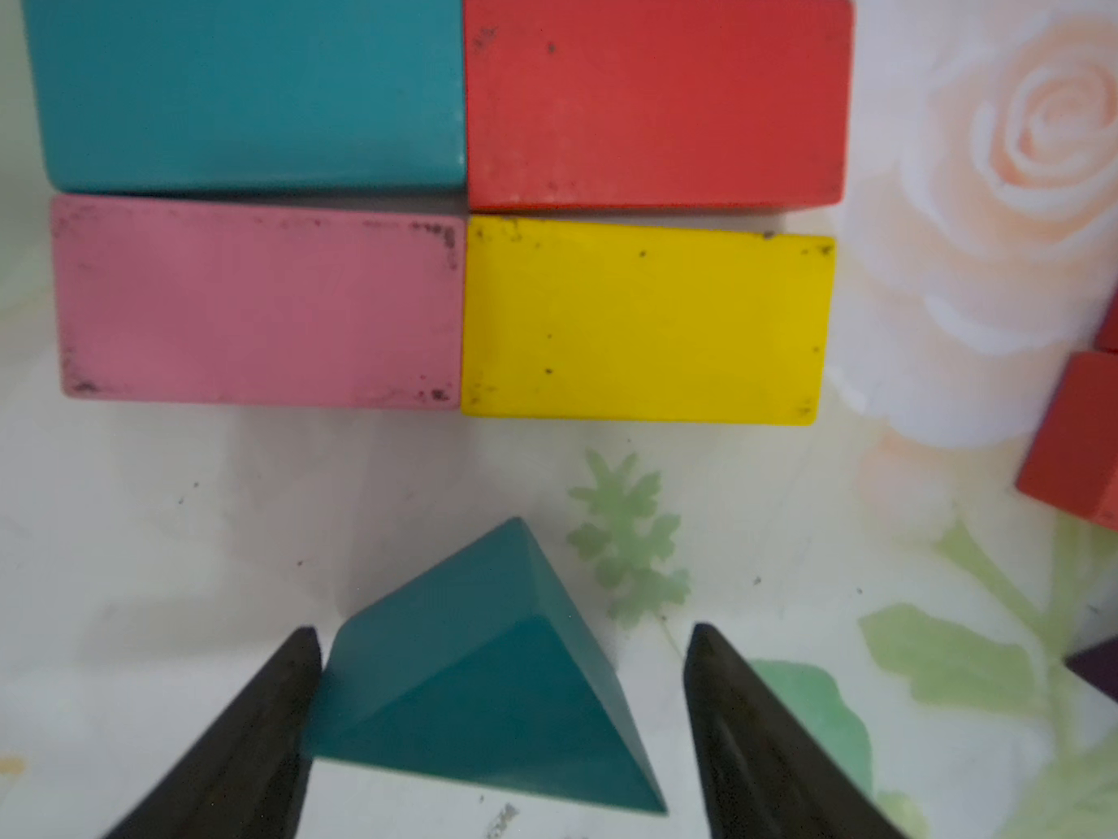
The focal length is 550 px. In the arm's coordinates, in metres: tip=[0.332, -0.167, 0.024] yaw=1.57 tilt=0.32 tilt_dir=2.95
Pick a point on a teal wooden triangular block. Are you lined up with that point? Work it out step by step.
Teal wooden triangular block: pixel (470, 684)
Where the gripper would land: (510, 661)
Gap right in the image ≈ -0.007 m
Gap up in the image ≈ 0.011 m, ignoring height (the point only appears below the landing spot because of the viewpoint)
Image right, in the arm's axes = (cos(yaw), sin(yaw)) = (cos(1.57), sin(1.57)) = (0.001, 1.000)
Image up, in the arm's axes = (-sin(yaw), cos(yaw)) = (-1.000, 0.001)
Move = gap right × image right + gap up × image up = -0.007 × (0.001, 1.000) + 0.011 × (-1.000, 0.001) = (-0.011, -0.007) m
Target = tip + move = (0.332, -0.167) + (-0.011, -0.007) = (0.321, -0.174) m
Length of the move = √((-0.011)² + (-0.007)²) = 0.013 m
Lined up (within 0.02 m)? 0.013 < 0.02, so yes
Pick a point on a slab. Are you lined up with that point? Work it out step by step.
Slab: pixel (231, 304)
Where the gripper would land: (510, 661)
Gap right in the image ≈ -0.041 m
Gap up in the image ≈ 0.059 m
Image right, in the arm's axes = (cos(yaw), sin(yaw)) = (cos(1.57), sin(1.57)) = (0.001, 1.000)
Image up, in the arm's axes = (-sin(yaw), cos(yaw)) = (-1.000, 0.001)
Move = gap right × image right + gap up × image up = -0.041 × (0.001, 1.000) + 0.059 × (-1.000, 0.001) = (-0.059, -0.041) m
Target = tip + move = (0.332, -0.167) + (-0.059, -0.041) = (0.273, -0.208) m
Length of the move = √((-0.059)² + (-0.041)²) = 0.072 m
Lined up (within 0.02 m)? 0.072 ≥ 0.02, so no
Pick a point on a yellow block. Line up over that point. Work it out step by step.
Yellow block: pixel (621, 321)
Where the gripper would land: (510, 661)
Gap right in the image ≈ 0.018 m
Gap up in the image ≈ 0.056 m
Image right, in the arm's axes = (cos(yaw), sin(yaw)) = (cos(1.57), sin(1.57)) = (0.001, 1.000)
Image up, in the arm's axes = (-sin(yaw), cos(yaw)) = (-1.000, 0.001)
Move = gap right × image right + gap up × image up = 0.018 × (0.001, 1.000) + 0.056 × (-1.000, 0.001) = (-0.056, 0.018) m
Target = tip + move = (0.332, -0.167) + (-0.056, 0.018) = (0.276, -0.149) m
Length of the move = √((-0.056)² + 0.018²) = 0.059 m
Lined up to begin with (within 0.02 m)? 0.059 ≥ 0.02, so no
